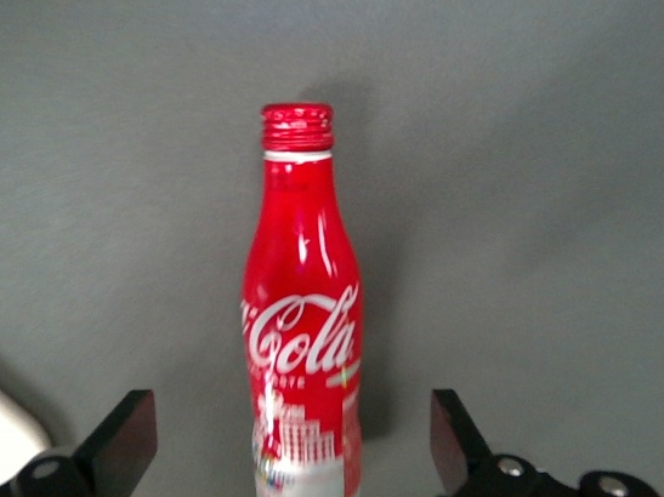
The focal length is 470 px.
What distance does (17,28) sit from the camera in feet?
0.613

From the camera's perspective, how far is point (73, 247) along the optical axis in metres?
0.215

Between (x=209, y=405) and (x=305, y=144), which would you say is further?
(x=209, y=405)

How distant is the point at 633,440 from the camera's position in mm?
263

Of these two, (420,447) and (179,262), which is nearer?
(179,262)

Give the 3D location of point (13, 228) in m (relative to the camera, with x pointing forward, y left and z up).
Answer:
(0.211, 0.148, 0.009)

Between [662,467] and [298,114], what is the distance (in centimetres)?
28.1

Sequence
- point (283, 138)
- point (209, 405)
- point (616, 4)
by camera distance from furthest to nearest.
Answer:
point (209, 405), point (616, 4), point (283, 138)

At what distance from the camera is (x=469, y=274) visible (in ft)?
0.751

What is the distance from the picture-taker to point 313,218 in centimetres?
16.7

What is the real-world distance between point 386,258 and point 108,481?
14.8 centimetres

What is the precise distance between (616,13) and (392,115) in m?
0.102

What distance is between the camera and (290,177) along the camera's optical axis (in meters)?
0.164

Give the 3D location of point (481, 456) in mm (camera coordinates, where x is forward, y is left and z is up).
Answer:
(105, -33, -46)

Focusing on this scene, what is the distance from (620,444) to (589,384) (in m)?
0.045

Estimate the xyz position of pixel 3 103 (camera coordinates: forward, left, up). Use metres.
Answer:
(0.195, 0.143, 0.063)

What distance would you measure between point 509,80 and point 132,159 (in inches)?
6.66

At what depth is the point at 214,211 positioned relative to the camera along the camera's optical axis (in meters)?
0.214

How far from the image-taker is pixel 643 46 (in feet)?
0.662

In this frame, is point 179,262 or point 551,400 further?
point 551,400

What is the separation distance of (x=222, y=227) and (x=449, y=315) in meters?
0.119

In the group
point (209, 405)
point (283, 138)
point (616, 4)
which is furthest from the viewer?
point (209, 405)

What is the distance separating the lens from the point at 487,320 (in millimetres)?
237
